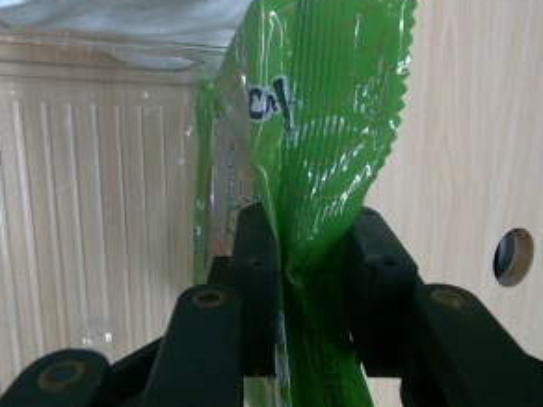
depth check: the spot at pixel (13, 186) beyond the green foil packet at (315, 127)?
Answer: yes
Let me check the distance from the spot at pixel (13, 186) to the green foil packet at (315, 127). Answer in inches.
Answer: 6.6 inches
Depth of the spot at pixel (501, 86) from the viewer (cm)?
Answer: 29.3 centimeters
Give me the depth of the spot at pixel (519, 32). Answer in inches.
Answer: 11.5 inches
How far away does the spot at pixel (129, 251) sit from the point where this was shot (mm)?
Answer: 205 millimeters
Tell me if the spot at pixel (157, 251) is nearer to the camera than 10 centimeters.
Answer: no
